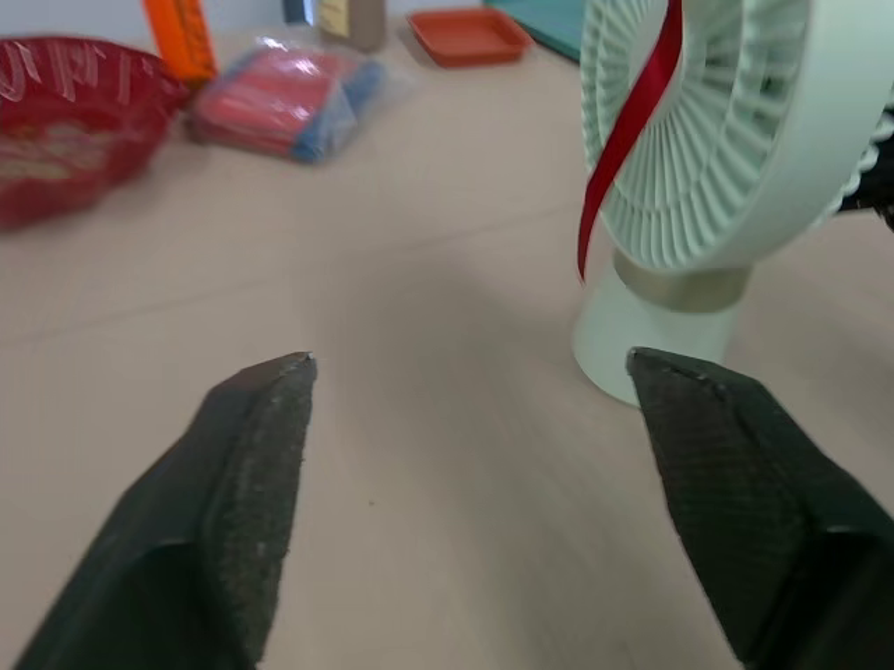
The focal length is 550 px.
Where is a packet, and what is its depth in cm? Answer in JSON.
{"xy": [287, 101], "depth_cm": 45.8}
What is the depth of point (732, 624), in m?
0.069
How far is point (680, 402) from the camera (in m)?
0.083
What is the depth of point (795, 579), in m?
0.060
